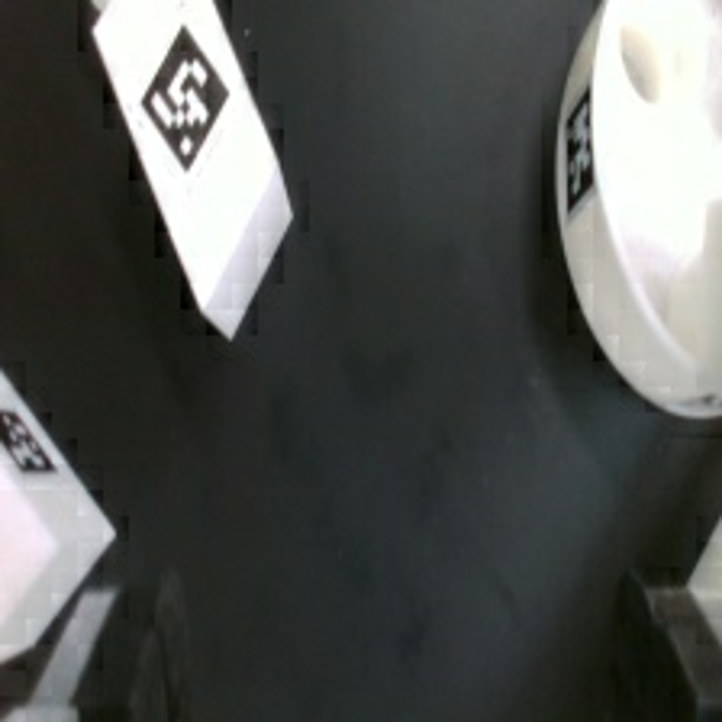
Input: Can you tell if the point at column 678, row 655 is closer to the camera than the point at column 217, row 623? Reply YES or NO.
Output: YES.
Input: Distance between the point at column 304, row 49 and the point at column 191, row 452 please
In millimetres, please.
Output: Taking depth into account, the point at column 304, row 49 and the point at column 191, row 452 are 96 millimetres apart.
Input: What's the distance to the point at column 343, row 243 from the camera position, in millimetres?
Output: In this image, the depth of the point at column 343, row 243 is roughly 193 millimetres.
